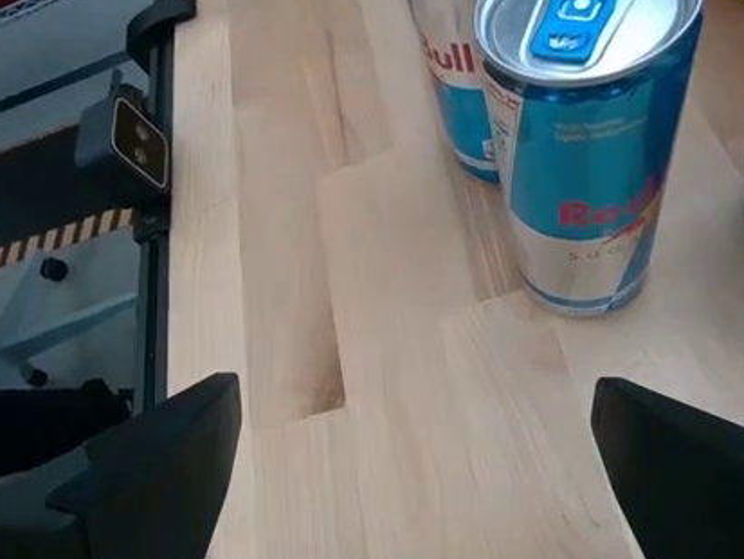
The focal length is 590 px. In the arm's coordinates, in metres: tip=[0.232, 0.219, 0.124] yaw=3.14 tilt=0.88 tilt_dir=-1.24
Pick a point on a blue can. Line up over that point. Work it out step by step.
Blue can: pixel (588, 27)
Spot straight below the gripper: (520, 486)
Offset right in the picture ≈ 0.044 m
Offset up in the picture ≈ 0.085 m
Picture right, in the arm's axes = (cos(yaw), sin(yaw)) = (cos(3.14), sin(3.14)) = (-1.000, 0.002)
Picture up, in the arm's axes = (-sin(yaw), cos(yaw)) = (-0.002, -1.000)
Move = offset right × picture right + offset up × picture up = 0.044 × (-1.000, 0.002) + 0.085 × (-0.002, -1.000) = (-0.044, -0.085) m
Goal = tip + move = (0.232, 0.219) + (-0.044, -0.085) = (0.188, 0.134) m
Distance to move = √((-0.044)² + (-0.085)²) = 0.096 m
Lined up already (within 0.02 m)? 0.096 ≥ 0.02, so no
